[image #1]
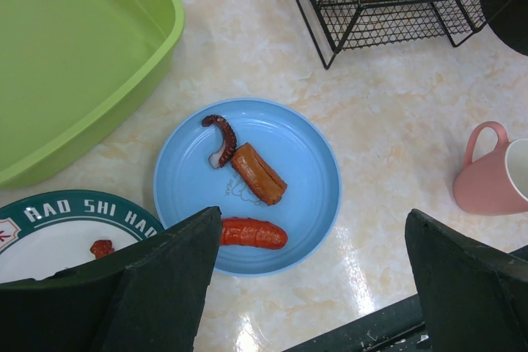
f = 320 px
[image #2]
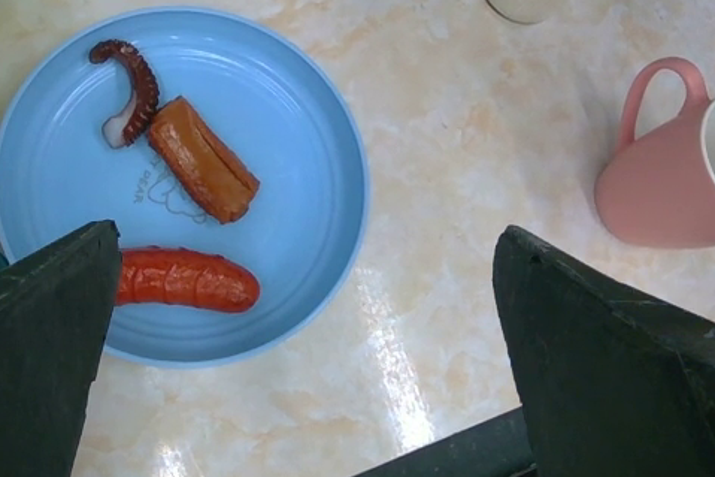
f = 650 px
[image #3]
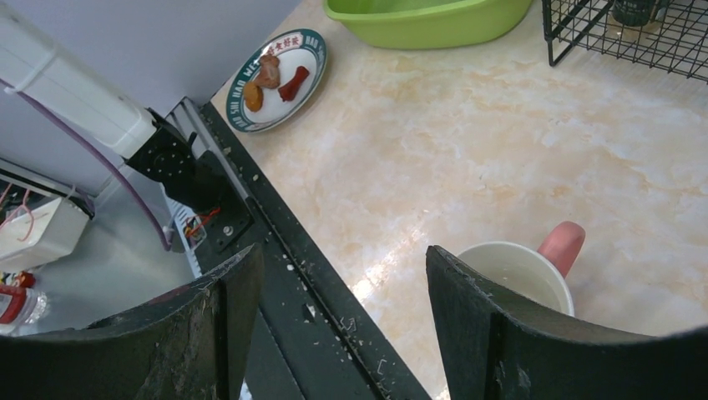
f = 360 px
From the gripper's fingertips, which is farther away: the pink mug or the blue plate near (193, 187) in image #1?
the pink mug
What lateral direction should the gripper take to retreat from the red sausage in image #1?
right
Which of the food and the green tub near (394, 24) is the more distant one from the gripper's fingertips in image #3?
the food
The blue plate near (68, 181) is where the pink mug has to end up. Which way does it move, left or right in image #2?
left
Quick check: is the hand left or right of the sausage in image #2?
right
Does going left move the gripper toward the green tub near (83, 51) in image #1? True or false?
true
